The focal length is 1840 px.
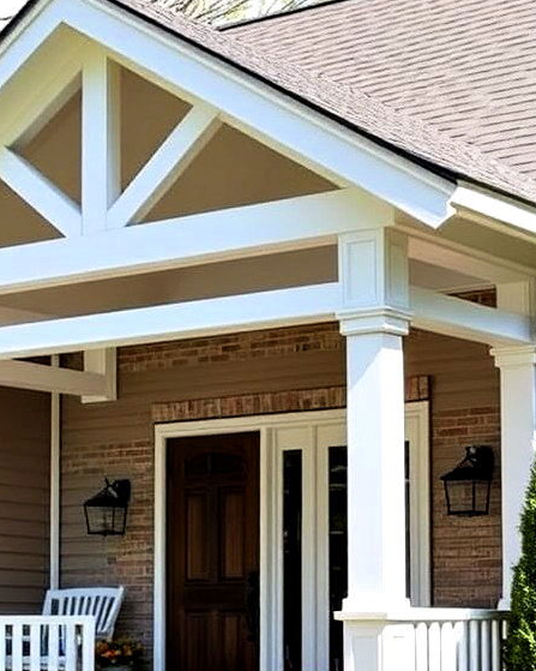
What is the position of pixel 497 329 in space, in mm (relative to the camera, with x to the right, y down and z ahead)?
(1370, -36, 11078)

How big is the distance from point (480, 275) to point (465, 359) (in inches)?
50.9

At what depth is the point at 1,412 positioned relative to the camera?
14.8 metres

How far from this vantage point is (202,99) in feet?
34.9

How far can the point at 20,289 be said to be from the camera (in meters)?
11.8

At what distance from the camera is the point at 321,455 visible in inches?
528

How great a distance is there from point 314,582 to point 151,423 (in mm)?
1995

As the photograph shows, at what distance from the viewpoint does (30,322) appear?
13.5m

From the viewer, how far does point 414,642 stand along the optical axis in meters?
10.1

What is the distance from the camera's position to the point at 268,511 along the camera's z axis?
44.5ft

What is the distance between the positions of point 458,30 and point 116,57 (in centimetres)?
491

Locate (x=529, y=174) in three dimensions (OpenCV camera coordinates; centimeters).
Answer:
(173, -107, 1228)

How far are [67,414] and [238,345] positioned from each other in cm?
190

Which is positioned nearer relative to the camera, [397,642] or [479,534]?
[397,642]

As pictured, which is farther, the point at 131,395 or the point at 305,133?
the point at 131,395

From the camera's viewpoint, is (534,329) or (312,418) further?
(312,418)

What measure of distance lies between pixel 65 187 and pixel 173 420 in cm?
237

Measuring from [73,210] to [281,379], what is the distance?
274 centimetres

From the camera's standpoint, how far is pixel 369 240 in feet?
33.3

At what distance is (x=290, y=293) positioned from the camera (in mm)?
10407

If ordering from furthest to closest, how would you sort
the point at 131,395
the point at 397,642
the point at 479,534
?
the point at 131,395, the point at 479,534, the point at 397,642

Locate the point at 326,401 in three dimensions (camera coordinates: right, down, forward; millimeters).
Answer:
(421, 473, 13240)

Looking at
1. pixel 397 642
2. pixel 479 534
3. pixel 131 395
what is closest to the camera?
pixel 397 642
